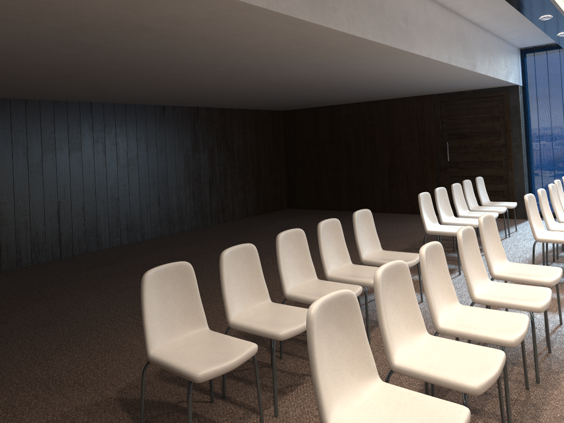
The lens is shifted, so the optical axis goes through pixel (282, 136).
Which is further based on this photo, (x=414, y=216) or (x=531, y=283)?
(x=414, y=216)

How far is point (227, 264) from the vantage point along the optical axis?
318 centimetres

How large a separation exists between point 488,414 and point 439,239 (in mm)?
3650

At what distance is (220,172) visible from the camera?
33.8 ft

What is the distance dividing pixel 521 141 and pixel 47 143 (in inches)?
319

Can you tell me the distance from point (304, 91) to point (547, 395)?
19.0 feet

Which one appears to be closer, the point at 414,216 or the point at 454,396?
the point at 454,396

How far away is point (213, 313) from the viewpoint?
15.2ft

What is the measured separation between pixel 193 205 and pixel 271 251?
2988 mm

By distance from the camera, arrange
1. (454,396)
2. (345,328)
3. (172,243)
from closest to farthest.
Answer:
1. (345,328)
2. (454,396)
3. (172,243)

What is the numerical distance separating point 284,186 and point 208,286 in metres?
6.56

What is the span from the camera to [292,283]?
369 centimetres

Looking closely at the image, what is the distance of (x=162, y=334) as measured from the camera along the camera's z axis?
2732mm

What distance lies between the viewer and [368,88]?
26.9 feet

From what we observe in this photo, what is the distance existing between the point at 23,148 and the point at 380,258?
5.49 m

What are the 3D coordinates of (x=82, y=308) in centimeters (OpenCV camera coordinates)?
(-205, 177, 496)

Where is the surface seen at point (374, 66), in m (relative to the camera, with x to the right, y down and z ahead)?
(1.11, -0.85, 5.83)

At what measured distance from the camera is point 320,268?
6.08 meters

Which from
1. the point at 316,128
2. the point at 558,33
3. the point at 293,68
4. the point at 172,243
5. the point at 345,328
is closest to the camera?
the point at 345,328

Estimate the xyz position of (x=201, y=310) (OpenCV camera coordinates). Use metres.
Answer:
(-0.49, 1.06, 2.93)

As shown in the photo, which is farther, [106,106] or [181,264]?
[106,106]

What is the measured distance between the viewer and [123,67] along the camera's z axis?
5.00 metres

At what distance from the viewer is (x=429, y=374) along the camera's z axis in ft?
7.34
